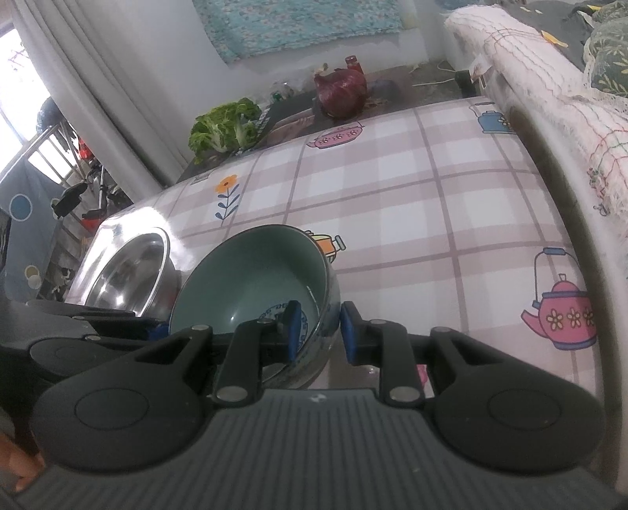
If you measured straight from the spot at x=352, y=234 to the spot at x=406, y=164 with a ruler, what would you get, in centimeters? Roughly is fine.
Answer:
9 cm
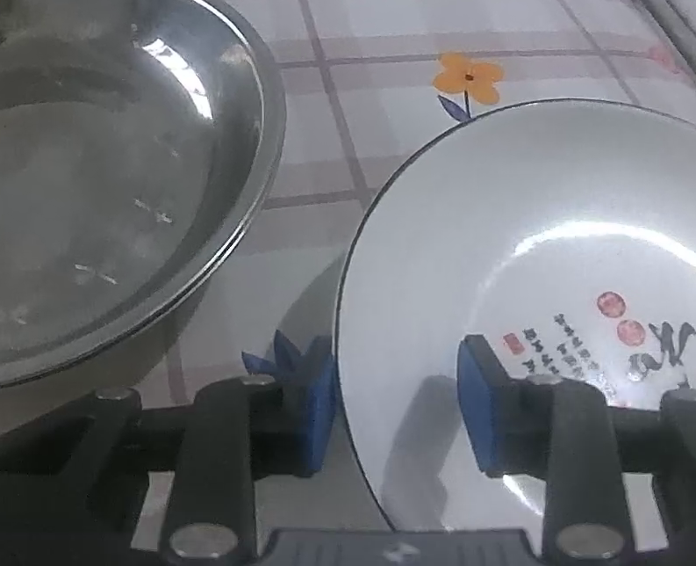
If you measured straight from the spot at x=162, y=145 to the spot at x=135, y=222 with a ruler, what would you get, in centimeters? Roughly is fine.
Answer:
4 cm
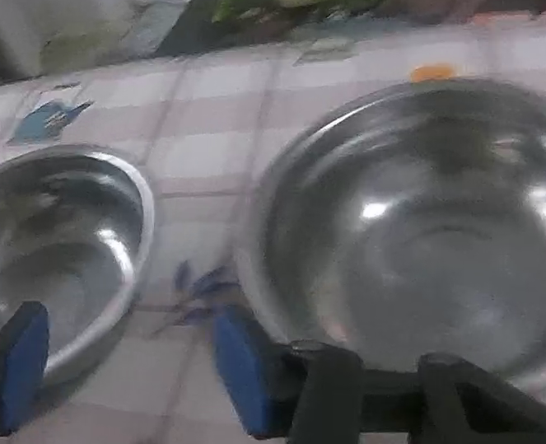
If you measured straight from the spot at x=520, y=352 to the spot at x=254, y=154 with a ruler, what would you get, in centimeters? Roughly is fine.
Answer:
19 cm
